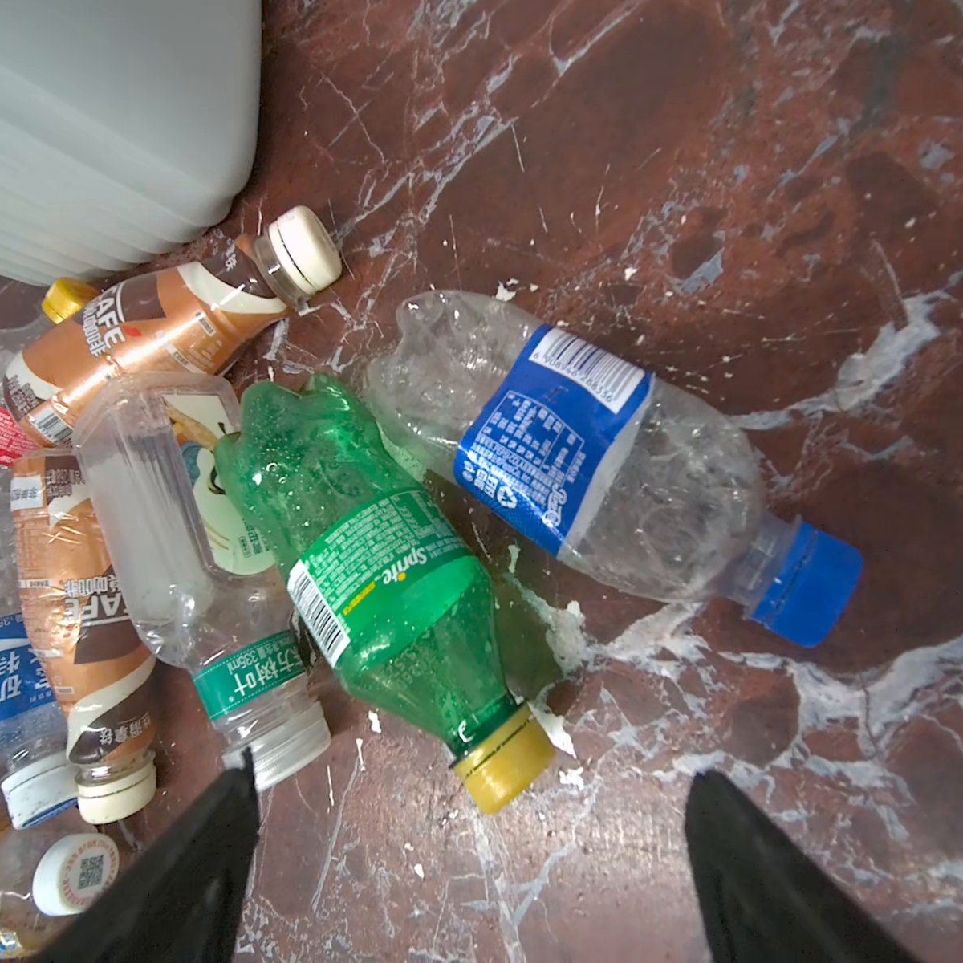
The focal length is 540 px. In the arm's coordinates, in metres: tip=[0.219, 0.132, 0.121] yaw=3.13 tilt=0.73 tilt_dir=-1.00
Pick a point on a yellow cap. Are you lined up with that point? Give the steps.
Yellow cap: at (497, 770)
Where the gripper would land if lowered vertically: (596, 672)
Offset right in the image ≈ -0.021 m
Offset up in the image ≈ -0.020 m
Image right, in the arm's axes = (cos(yaw), sin(yaw)) = (cos(3.13), sin(3.13)) = (-1.000, 0.012)
Image up, in the arm's axes = (-sin(yaw), cos(yaw)) = (-0.012, -1.000)
Move = offset right × image right + offset up × image up = -0.021 × (-1.000, 0.012) + (-0.020) × (-0.012, -1.000) = (0.021, 0.020) m
New position = tip + move = (0.219, 0.132) + (0.021, 0.020) = (0.240, 0.152) m
Distance to move = √(0.021² + 0.020²) = 0.029 m
Lined up (within 0.02 m)? 0.029 ≥ 0.02, so no
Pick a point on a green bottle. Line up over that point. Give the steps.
Green bottle: at (384, 576)
Where the gripper would land if lowered vertically: (596, 672)
Offset right in the image ≈ -0.051 m
Offset up in the image ≈ 0.033 m
Image right, in the arm's axes = (cos(yaw), sin(yaw)) = (cos(3.13), sin(3.13)) = (-1.000, 0.012)
Image up, in the arm's axes = (-sin(yaw), cos(yaw)) = (-0.012, -1.000)
Move = offset right × image right + offset up × image up = -0.051 × (-1.000, 0.012) + 0.033 × (-0.012, -1.000) = (0.051, -0.034) m
New position = tip + move = (0.219, 0.132) + (0.051, -0.034) = (0.270, 0.098) m
Distance to move = √(0.051² + (-0.034)²) = 0.061 m
Lined up before moving (within 0.02 m)? 0.061 ≥ 0.02, so no
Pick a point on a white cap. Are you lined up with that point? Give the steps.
White cap: at (79, 864)
Where the gripper would land if lowered vertically: (596, 672)
Offset right in the image ≈ -0.234 m
Offset up in the image ≈ -0.094 m
Image right, in the arm's axes = (cos(yaw), sin(yaw)) = (cos(3.13), sin(3.13)) = (-1.000, 0.012)
Image up, in the arm's axes = (-sin(yaw), cos(yaw)) = (-0.012, -1.000)
Move = offset right × image right + offset up × image up = -0.234 × (-1.000, 0.012) + (-0.094) × (-0.012, -1.000) = (0.235, 0.091) m
New position = tip + move = (0.219, 0.132) + (0.235, 0.091) = (0.454, 0.223) m
Distance to move = √(0.235² + 0.091²) = 0.252 m
Lined up (within 0.02 m)? 0.252 ≥ 0.02, so no
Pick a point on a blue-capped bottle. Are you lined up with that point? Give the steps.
Blue-capped bottle: at (620, 473)
Where the gripper would land if lowered vertically: (596, 672)
Offset right in the image ≈ 0.015 m
Offset up in the image ≈ 0.062 m
Image right, in the arm's axes = (cos(yaw), sin(yaw)) = (cos(3.13), sin(3.13)) = (-1.000, 0.012)
Image up, in the arm's axes = (-sin(yaw), cos(yaw)) = (-0.012, -1.000)
Move = offset right × image right + offset up × image up = 0.015 × (-1.000, 0.012) + 0.062 × (-0.012, -1.000) = (-0.016, -0.062) m
New position = tip + move = (0.219, 0.132) + (-0.016, -0.062) = (0.203, 0.070) m
Distance to move = √((-0.016)² + (-0.062)²) = 0.064 m
Lined up (within 0.02 m)? 0.064 ≥ 0.02, so no
